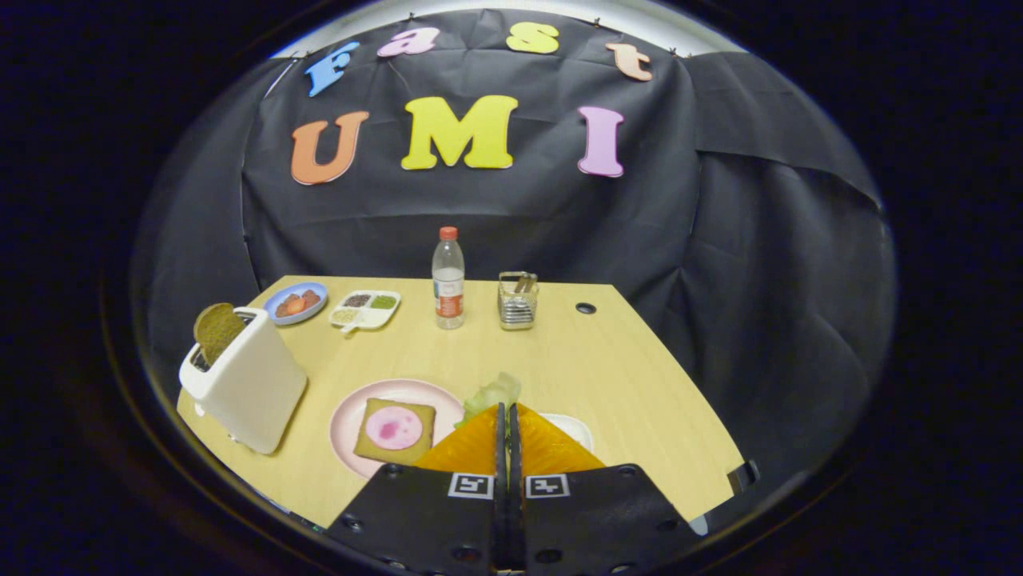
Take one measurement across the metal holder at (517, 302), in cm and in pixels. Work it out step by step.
Real size ≈ 9.0 cm
Opposite edges: (497, 301), (537, 301)
Apparent size = 537 - 497 = 40 px
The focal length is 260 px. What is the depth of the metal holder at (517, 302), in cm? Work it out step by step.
Distance from the camera = focal length * real size / apparent size = 260 * 9.0 / 40 = 58.5 cm
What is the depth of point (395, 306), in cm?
57.5
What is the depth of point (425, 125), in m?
0.610
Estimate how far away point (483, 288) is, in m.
0.765
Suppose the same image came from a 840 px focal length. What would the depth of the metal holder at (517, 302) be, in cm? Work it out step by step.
Distance from the camera = focal length * real size / apparent size = 840 * 9.0 / 40 = 189.0 cm
